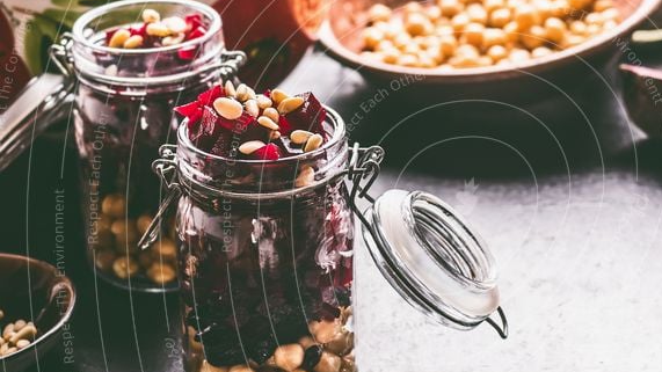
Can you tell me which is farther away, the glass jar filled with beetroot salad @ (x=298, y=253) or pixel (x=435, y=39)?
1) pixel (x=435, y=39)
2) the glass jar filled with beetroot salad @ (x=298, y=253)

1

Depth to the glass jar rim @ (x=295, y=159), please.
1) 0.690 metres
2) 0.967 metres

1

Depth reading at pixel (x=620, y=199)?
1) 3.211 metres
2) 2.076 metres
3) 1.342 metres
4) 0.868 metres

4

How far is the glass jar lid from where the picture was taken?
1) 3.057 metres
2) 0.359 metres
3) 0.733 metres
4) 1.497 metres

3

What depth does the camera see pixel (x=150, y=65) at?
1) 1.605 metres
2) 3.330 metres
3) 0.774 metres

3

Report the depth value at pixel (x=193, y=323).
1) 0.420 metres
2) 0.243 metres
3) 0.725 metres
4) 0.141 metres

3

